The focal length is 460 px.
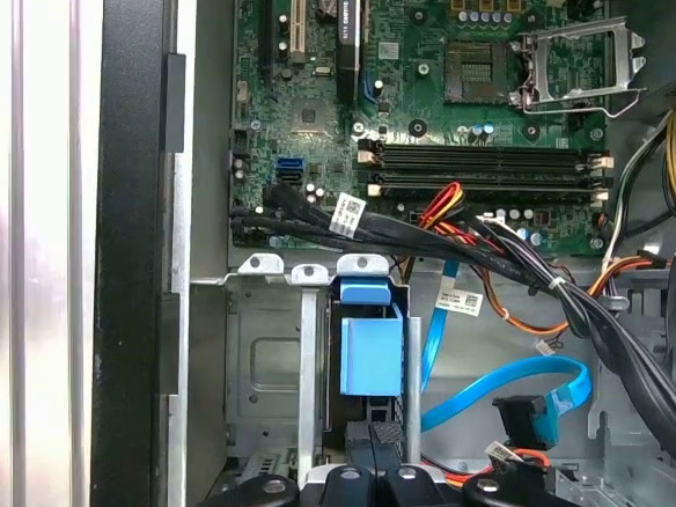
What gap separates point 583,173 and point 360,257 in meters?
0.211

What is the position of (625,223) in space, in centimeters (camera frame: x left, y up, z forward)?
(-18.8, 1.9, 29.7)

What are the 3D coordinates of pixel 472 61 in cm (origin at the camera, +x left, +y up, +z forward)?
(-8.9, 12.6, 30.5)

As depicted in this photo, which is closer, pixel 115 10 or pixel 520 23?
pixel 115 10

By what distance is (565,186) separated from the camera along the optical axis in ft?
0.961

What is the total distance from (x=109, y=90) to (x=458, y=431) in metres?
0.284

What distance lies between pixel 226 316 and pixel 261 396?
0.193 ft

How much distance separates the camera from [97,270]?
0.456ft

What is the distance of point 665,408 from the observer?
190mm

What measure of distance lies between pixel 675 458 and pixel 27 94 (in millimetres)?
430

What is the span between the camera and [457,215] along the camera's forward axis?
25.7 cm

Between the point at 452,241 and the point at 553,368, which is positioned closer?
the point at 553,368

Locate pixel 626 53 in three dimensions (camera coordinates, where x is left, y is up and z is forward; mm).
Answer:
(-177, 122, 280)

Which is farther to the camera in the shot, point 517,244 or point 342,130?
point 342,130

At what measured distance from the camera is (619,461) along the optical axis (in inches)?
11.15

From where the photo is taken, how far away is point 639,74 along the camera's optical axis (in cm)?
28.2

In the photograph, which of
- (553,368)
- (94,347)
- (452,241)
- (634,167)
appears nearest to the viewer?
(94,347)

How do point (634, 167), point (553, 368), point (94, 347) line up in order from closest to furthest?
point (94, 347), point (553, 368), point (634, 167)

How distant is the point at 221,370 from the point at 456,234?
16.9 centimetres

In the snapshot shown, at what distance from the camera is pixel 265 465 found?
0.277 meters

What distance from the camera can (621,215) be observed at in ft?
0.970

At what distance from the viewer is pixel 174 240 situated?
0.146 metres

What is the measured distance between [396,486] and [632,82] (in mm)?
294
